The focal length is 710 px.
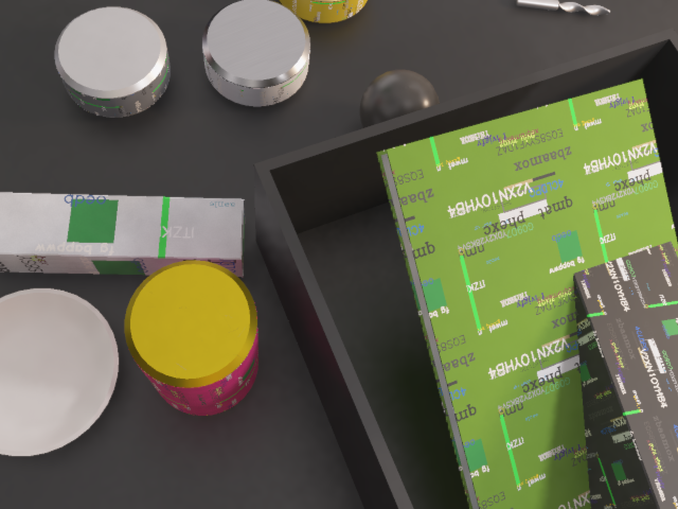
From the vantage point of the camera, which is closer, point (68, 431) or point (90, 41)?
point (68, 431)

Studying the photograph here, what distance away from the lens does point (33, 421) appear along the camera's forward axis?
46.4 cm

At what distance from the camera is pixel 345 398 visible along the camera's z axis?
39.4 centimetres

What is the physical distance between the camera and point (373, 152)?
0.455 m

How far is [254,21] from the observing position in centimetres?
56.0

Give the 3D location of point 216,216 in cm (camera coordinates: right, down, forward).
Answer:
(-8.6, -2.6, 49.4)

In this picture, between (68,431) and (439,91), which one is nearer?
(68,431)

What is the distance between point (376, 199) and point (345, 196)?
0.126 ft

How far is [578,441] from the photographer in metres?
0.395

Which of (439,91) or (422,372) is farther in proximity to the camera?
(439,91)

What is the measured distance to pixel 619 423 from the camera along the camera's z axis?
0.368 metres

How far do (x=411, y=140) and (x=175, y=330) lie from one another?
0.194 metres

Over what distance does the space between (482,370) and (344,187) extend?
0.567 ft

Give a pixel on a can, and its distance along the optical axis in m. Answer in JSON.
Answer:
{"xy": [256, 52], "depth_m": 0.550}

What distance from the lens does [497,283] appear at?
1.226 feet

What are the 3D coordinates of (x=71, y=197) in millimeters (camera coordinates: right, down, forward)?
(-187, -40, 489)

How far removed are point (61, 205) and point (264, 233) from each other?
0.471 ft

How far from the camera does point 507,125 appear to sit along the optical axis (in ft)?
1.227

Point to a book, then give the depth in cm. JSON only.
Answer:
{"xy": [513, 276], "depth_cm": 37.7}
